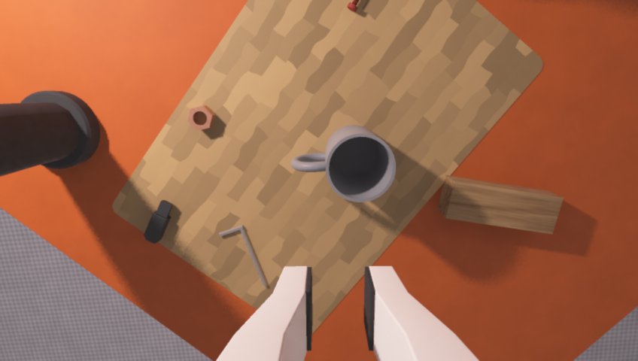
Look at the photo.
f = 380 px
What depth would a depth sensor at the camera report for the mug at [353, 164] in millimetres? Answer in a sentence. The depth is 452 millimeters.
I'd like to know the distance between the plug at [158, 222] and the nut at [194, 117]. Use millimetres. Tell me briefly. Best guess: 137 millimeters.
How far is the plug at [158, 222] from me, looking through this camera in millimetres? Tell me briefly. Somewhere near 462 millimeters.
Has the nut at [194, 117] got more than 200 millimeters of space between it and the camera? Return a boolean. true
Looking at this photo, what's the depth of the block at [499, 204] in millimetres? Answer in a sentence. The camera is 431 millimeters from the block at [499, 204].
depth of the spot at pixel [329, 10]
Use millimetres. Answer in a sentence. The camera is 418 millimeters from the spot at pixel [329, 10].
What distance is there between the hex key at [249, 248] and the spot at pixel [193, 183] in millimetres? Tell me briefly. Approximately 106 millimeters.
Give the depth of the hex key at [249, 248] relative to the camera. Use millimetres. Tell me briefly. 477 millimeters, roughly.
